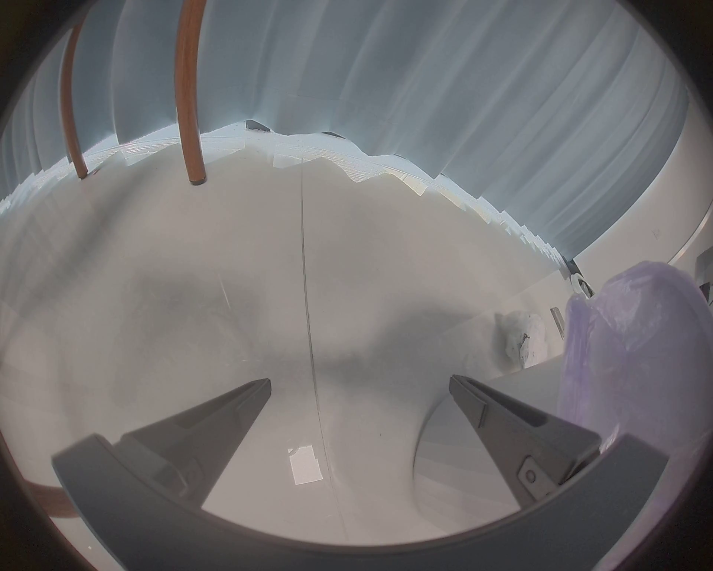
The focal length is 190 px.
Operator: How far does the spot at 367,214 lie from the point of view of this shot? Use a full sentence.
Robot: From the lens, the spot at 367,214 is about 327 mm away.
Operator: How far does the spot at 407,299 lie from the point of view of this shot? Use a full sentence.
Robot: From the lens, the spot at 407,299 is about 256 mm away.
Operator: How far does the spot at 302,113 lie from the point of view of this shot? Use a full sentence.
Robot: From the lens, the spot at 302,113 is about 296 mm away.
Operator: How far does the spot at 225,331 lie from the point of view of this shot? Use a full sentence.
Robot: From the lens, the spot at 225,331 is about 155 mm away.
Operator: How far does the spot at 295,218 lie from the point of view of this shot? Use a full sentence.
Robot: From the lens, the spot at 295,218 is about 259 mm away.
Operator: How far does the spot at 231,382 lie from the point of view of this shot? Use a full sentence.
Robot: From the lens, the spot at 231,382 is about 136 mm away.
